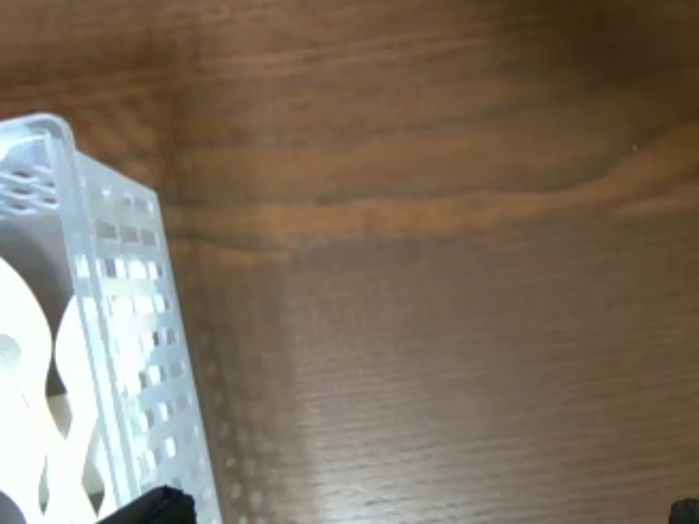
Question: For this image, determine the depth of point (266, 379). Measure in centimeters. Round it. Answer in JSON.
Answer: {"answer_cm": 30}

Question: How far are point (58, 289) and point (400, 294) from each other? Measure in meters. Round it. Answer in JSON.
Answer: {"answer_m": 0.15}

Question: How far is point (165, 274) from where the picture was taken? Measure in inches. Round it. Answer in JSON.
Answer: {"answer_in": 12}

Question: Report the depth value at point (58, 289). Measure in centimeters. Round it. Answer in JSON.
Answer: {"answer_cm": 31}

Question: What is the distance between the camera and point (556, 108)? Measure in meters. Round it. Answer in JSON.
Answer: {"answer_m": 0.29}

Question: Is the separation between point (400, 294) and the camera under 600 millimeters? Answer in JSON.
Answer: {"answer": true}

